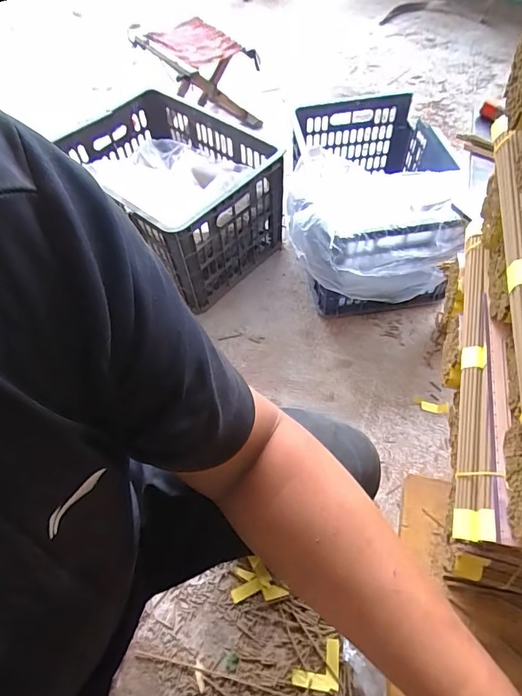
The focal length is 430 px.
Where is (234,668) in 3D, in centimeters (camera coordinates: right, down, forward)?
(-4.3, 52.4, 69.5)

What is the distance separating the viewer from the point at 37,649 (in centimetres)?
26.0

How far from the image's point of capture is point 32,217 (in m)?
0.17

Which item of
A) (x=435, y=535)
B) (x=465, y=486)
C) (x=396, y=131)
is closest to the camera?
(x=465, y=486)

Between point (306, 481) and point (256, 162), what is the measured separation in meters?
0.94

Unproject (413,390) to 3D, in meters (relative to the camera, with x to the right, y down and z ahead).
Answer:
(0.336, 0.093, 0.936)

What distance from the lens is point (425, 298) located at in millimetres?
1036

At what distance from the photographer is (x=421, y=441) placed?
0.87 m

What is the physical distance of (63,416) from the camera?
20.1cm

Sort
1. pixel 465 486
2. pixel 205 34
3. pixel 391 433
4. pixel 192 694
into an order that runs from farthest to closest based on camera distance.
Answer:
pixel 205 34, pixel 391 433, pixel 192 694, pixel 465 486

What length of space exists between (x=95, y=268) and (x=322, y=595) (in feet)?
0.83

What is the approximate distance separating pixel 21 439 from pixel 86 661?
241mm

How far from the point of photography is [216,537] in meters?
0.43

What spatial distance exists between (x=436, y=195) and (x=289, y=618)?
2.848 feet

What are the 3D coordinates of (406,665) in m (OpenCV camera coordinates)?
(0.087, 0.190, 0.254)

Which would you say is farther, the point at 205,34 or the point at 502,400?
the point at 205,34

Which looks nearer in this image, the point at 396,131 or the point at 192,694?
the point at 192,694

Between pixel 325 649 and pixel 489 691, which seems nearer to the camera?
pixel 489 691

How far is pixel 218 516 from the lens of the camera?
427mm

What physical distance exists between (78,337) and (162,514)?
0.939 feet

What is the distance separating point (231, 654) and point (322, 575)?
0.56 m

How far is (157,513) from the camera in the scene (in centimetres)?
42.2

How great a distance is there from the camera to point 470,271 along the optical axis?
0.43 metres
